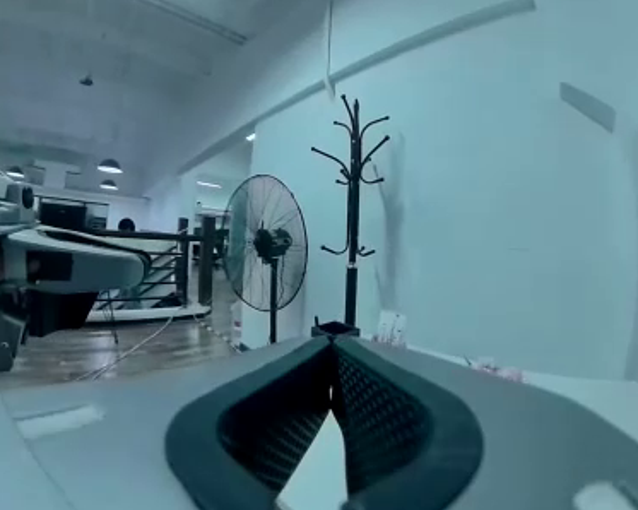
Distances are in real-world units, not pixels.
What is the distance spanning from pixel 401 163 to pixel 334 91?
0.724 m

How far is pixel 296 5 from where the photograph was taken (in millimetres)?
1636

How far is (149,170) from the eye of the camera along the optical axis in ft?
15.015

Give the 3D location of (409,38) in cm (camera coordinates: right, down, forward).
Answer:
(44.3, -105.3, 95.7)

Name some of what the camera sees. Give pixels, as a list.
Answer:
- holder [332, 331]

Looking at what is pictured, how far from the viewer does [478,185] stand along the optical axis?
2.861ft

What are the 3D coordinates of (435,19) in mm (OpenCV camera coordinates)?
(546, -1091, 843)

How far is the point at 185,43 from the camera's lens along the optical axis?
2.323 m

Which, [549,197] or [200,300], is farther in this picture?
[200,300]

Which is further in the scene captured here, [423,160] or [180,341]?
[180,341]

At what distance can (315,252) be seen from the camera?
152.3 centimetres

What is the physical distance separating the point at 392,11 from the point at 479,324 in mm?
1611

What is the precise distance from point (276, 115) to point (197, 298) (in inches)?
101.29

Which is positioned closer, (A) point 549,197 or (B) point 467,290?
(A) point 549,197

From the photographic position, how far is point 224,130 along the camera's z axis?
8.017ft

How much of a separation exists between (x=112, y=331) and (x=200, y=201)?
237.0 centimetres

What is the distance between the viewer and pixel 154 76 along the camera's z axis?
2881 millimetres

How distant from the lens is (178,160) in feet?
12.128
